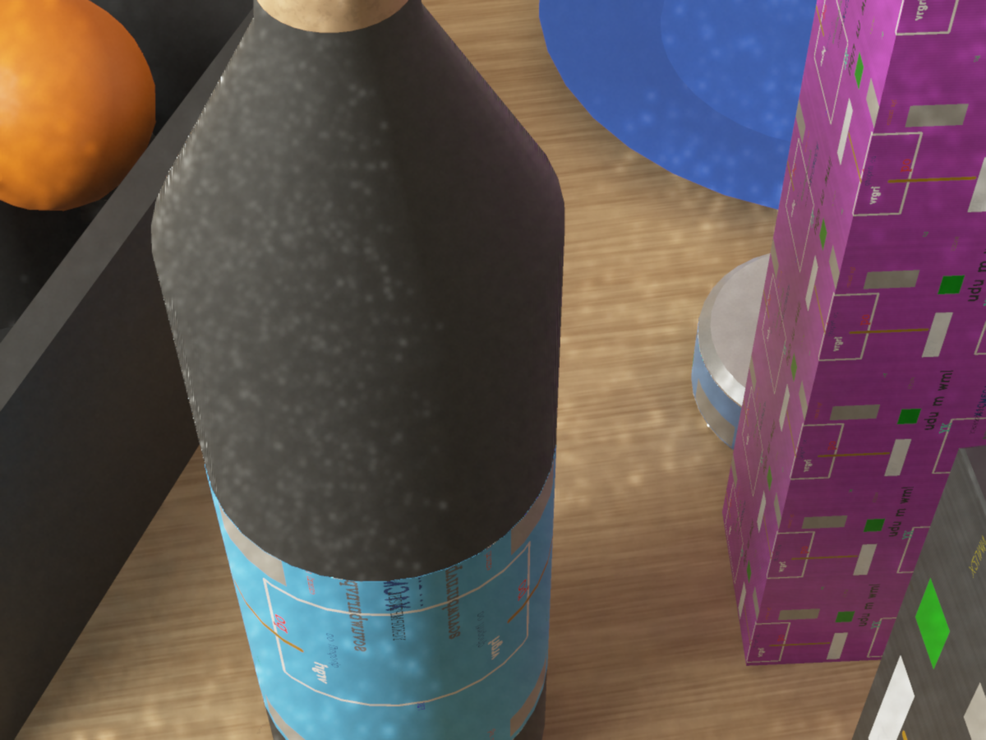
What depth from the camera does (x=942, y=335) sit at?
1.356 ft

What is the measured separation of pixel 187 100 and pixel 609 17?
25.1 cm

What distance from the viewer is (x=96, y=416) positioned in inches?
20.45

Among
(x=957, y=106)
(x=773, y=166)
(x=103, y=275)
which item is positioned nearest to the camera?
(x=957, y=106)

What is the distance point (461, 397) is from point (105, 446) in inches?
8.81

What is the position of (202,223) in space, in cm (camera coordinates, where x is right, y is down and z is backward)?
(-5.7, -2.9, -32.8)

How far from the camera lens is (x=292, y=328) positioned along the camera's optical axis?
1.064ft

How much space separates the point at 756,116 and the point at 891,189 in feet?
1.107

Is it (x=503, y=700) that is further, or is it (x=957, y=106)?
(x=503, y=700)

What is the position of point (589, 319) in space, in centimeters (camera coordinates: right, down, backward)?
(3.7, -1.9, -63.9)

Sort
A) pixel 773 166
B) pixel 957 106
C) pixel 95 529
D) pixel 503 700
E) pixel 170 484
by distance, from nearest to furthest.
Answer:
pixel 957 106 → pixel 503 700 → pixel 95 529 → pixel 170 484 → pixel 773 166

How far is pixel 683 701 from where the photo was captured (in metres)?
0.539

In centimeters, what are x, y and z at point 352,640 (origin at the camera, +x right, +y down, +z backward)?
(-3.5, 6.7, -41.1)

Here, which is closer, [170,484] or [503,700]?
[503,700]

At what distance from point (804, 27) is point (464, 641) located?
0.411 meters

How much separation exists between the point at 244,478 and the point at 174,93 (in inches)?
11.81

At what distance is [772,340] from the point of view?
0.478 m

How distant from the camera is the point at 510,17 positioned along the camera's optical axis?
0.748m

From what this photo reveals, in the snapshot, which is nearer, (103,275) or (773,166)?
(103,275)

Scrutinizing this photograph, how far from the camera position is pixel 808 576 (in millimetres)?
503

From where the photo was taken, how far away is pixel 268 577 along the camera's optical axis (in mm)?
403

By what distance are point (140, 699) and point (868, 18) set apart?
12.77 inches

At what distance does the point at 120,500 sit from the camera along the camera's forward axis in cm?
55.4
